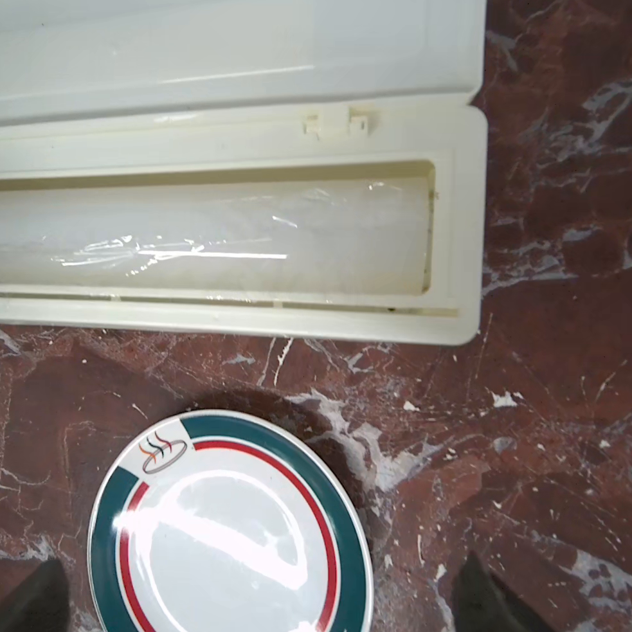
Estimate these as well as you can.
**Would the plastic wrap near (x=163, y=243) appear on the right or left if this photo were shown mirrored?**
Right.

**To slip past the plastic wrap near (x=163, y=243) without contact, should the gripper travel along the right or left part of the frame?**
Right.

